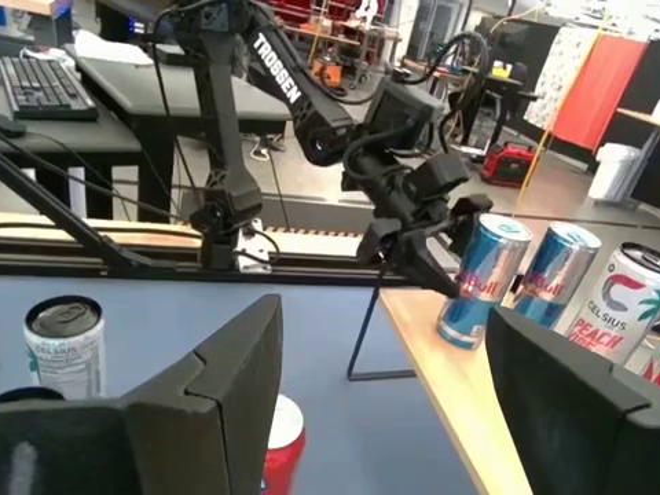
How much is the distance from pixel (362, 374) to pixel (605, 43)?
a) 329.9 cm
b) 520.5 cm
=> b
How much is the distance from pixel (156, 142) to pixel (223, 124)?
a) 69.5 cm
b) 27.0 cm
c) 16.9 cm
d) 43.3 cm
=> d
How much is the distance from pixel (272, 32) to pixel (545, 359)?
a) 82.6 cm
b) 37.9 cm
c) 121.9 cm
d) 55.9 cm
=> d
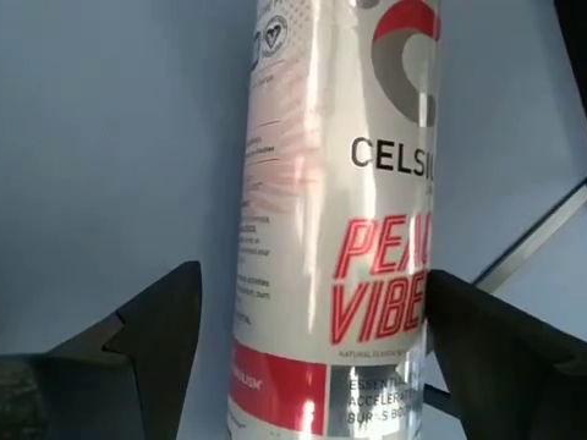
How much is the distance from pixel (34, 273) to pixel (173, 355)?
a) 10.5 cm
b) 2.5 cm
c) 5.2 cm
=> c
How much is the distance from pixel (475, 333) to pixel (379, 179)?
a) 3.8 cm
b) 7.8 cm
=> a
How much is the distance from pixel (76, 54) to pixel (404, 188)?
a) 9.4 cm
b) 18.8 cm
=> a
